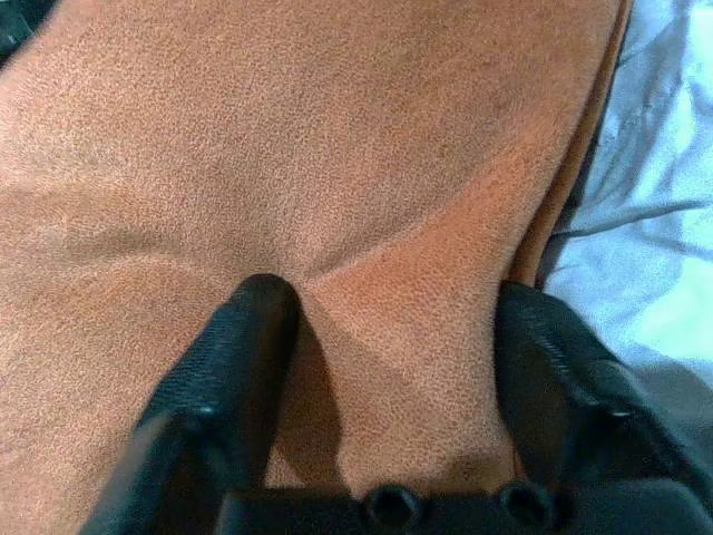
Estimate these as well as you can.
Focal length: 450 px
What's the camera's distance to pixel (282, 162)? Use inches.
3.9 inches
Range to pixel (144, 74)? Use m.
0.103 meters
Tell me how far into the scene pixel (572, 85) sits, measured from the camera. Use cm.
9.0 centimeters
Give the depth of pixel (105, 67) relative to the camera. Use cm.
10.5 centimeters
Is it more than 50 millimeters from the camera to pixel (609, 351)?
yes
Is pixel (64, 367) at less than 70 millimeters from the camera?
no
